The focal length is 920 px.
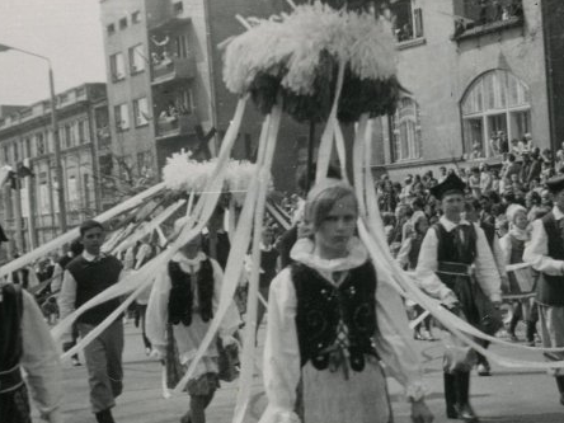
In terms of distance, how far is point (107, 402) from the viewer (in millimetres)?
6307

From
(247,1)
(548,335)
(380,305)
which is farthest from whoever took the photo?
(548,335)

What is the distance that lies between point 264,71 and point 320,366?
1491 millimetres

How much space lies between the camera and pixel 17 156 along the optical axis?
16.0 feet

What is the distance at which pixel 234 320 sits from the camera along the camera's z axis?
603 cm

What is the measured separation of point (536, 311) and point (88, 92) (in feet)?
17.8

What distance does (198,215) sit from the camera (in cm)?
491

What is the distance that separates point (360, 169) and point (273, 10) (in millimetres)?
920

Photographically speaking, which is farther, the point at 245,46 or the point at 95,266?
the point at 95,266

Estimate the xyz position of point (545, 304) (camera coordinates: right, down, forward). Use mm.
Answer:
(2036, 718, 7179)

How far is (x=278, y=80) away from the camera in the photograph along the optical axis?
441 centimetres

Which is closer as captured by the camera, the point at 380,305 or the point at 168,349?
the point at 380,305

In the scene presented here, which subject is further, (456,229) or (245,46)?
(456,229)

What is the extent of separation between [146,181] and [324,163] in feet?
3.11

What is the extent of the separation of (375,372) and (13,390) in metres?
1.48

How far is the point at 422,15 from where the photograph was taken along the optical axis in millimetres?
4757

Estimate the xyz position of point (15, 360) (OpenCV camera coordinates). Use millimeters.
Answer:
(-1102, 615, 3757)

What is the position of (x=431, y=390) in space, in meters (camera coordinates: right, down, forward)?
(1.26, 1.51, 7.79)

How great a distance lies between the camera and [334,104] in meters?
4.41

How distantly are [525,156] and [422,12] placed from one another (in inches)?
49.4

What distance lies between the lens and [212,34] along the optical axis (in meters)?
4.50

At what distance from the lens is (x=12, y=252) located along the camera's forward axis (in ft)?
15.5

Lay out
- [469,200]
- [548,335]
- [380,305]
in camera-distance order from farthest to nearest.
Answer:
[548,335], [469,200], [380,305]
